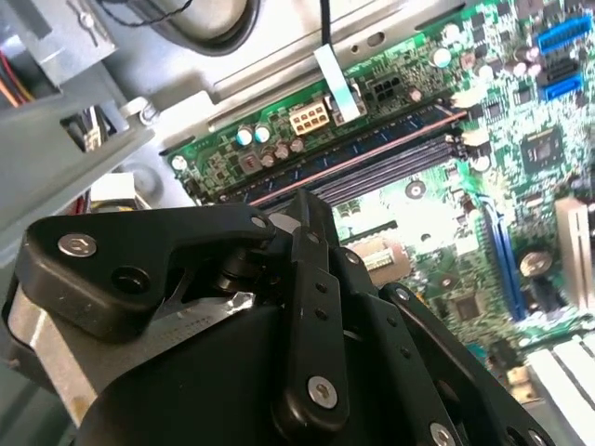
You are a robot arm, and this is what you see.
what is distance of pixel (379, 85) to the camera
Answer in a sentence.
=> Looking through the camera, pixel (379, 85) is about 18.1 centimeters away.
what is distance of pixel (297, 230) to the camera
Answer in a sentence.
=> Looking through the camera, pixel (297, 230) is about 12.2 centimeters away.
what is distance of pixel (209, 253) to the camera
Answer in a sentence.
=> Looking through the camera, pixel (209, 253) is about 9.7 centimeters away.
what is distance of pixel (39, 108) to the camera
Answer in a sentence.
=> Looking through the camera, pixel (39, 108) is about 13.9 centimeters away.
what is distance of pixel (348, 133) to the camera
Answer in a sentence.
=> Looking through the camera, pixel (348, 133) is about 20.0 centimeters away.
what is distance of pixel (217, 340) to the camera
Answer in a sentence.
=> Looking through the camera, pixel (217, 340) is about 7.1 centimeters away.
